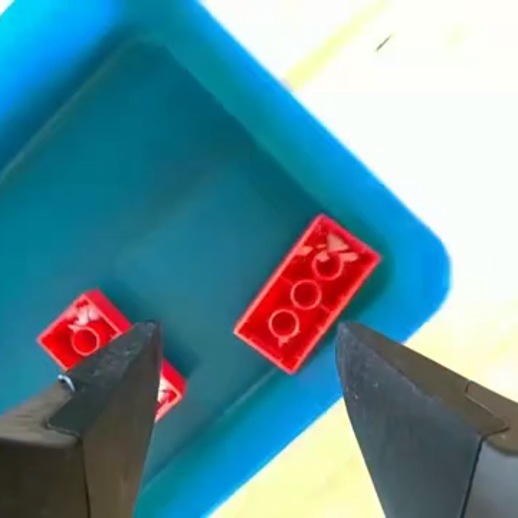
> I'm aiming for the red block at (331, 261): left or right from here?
Right, no doubt.
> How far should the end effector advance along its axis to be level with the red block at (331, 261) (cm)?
Looks like 9.9 centimeters.
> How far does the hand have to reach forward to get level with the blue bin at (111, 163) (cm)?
Roughly 14.2 centimeters ahead of the tips.
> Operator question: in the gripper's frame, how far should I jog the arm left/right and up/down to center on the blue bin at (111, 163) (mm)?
You'd move 63 millimeters to the left and 23 millimeters up.
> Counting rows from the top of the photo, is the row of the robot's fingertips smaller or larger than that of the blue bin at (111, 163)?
The row number is larger for the robot's fingertips.
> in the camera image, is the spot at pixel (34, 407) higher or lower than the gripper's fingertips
In the camera image, the spot at pixel (34, 407) appears lower than the gripper's fingertips.
